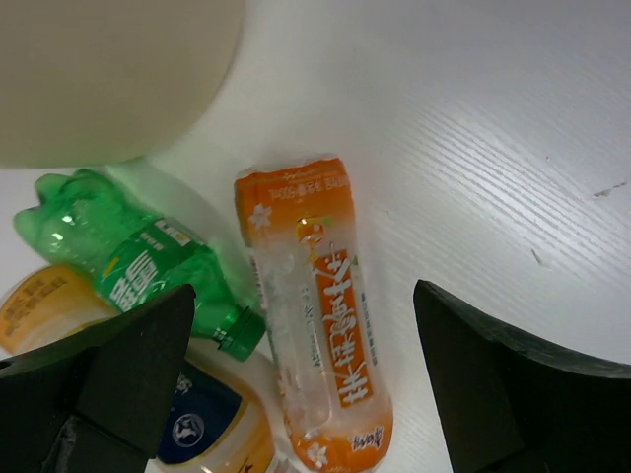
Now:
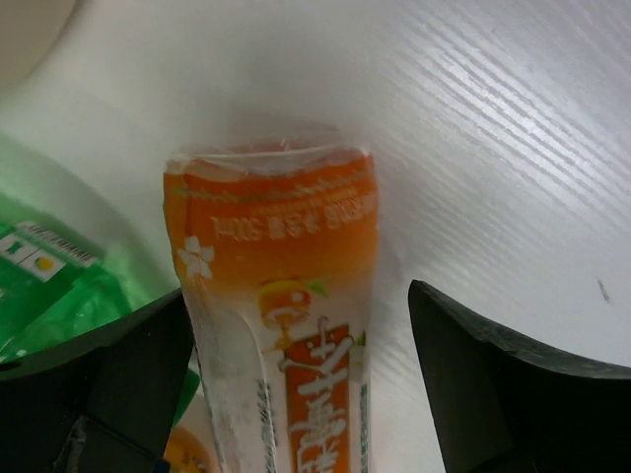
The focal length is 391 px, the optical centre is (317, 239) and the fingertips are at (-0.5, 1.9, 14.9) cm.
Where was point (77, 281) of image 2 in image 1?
[196, 251]
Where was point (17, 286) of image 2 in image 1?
[168, 245]
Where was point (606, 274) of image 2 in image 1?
[538, 246]
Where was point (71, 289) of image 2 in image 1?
[193, 255]
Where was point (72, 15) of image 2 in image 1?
[213, 97]
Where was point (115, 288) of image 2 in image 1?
[216, 260]
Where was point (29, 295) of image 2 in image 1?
[173, 252]
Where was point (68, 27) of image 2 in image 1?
[209, 104]
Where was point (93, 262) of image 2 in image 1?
[204, 243]
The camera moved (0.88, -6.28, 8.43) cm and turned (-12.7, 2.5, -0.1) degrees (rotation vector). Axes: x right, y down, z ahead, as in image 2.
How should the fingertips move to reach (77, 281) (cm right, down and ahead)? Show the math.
Match in image 1: (196, 251)
Lens distortion: small
With the camera's turn undone = (196, 251) rotated by (12.7, -2.5, 0.1) degrees = (175, 163)
Disparity in y = 163 − 281 = -118 px
Pixels from centre = 163 − 239 = -76 px
Depth = (focal length × move down − pixels from centre × move ahead) ÷ disparity = (391 × (-6.28) − (-76) × 8.43) ÷ (-118) = (-2455.48 − (-640.68)) ÷ (-118) = -1814.8 ÷ (-118) = 15.4 cm
Right of the camera ≈ -9.6 cm
Down from the camera ≈ 1.7 cm
Offset = (right, down, depth) − fingertips = (-9.6, 1.7, 15.4) − (-0.5, 1.9, 14.9) = (-9.1, -0.2, 0.5) cm
Between the fingers? no
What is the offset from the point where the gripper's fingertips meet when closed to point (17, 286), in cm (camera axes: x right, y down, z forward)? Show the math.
Match in image 1: (168, 245)
Lens distortion: small
With the camera's turn undone = (168, 245) rotated by (12.7, -2.5, 0.1) degrees = (145, 156)
Disparity in y = 156 − 286 = -130 px
Pixels from centre = 156 − 239 = -83 px
Depth = (focal length × move down − pixels from centre × move ahead) ÷ disparity = (391 × (-6.28) − (-83) × 8.43) ÷ (-130) = (-2455.48 − (-699.69)) ÷ (-130) = -1755.79 ÷ (-130) = 13.5 cm
Right of the camera = (x − centre x) × depth ÷ focal length = (17 − 317) × 13.5 ÷ 391 = -10.4 cm
Down from the camera = (y − centre y) × depth ÷ focal length = (286 − 239) × 13.5 ÷ 391 = 1.6 cm
Offset = (right, down, depth) − fingertips = (-10.4, 1.6, 13.5) − (-0.5, 1.9, 14.9) = (-9.9, -0.3, -1.4) cm
Between the fingers? no
